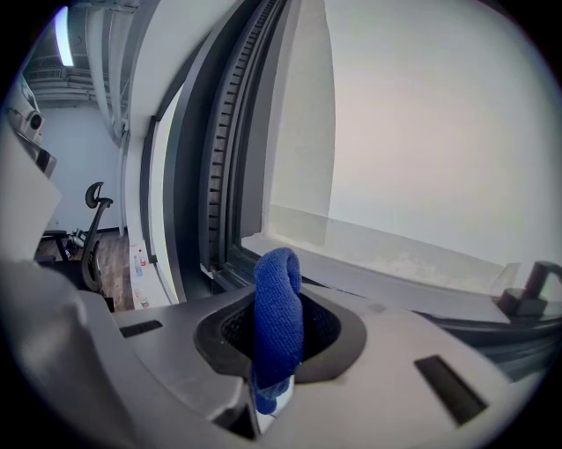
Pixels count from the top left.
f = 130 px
> Pixel (260, 269) vs the folded blue cloth: is the first one farther from the camera? Answer yes or no.
Yes.
> How far is pixel (327, 123) from where the picture was taken, in inches?
It's about 5.1 inches away.
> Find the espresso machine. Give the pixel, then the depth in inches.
I don't see any espresso machine in this image.
> what's the real distance pixel (314, 159) to pixel (272, 121)
[inches]
The distance is about 3.3 inches.
